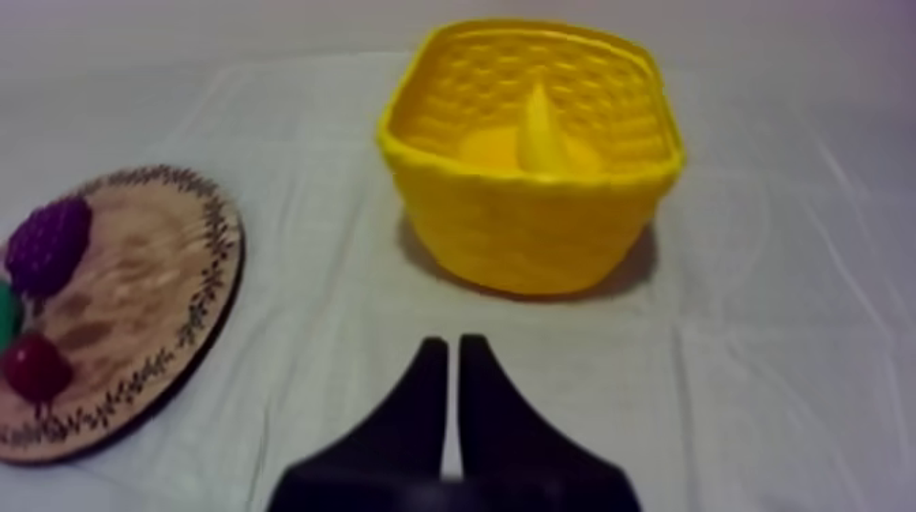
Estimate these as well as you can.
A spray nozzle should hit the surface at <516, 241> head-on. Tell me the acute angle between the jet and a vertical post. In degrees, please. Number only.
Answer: 84
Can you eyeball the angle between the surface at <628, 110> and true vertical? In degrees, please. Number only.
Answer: 15
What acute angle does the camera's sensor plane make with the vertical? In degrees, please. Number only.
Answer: 47
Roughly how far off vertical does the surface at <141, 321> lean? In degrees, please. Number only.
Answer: 83
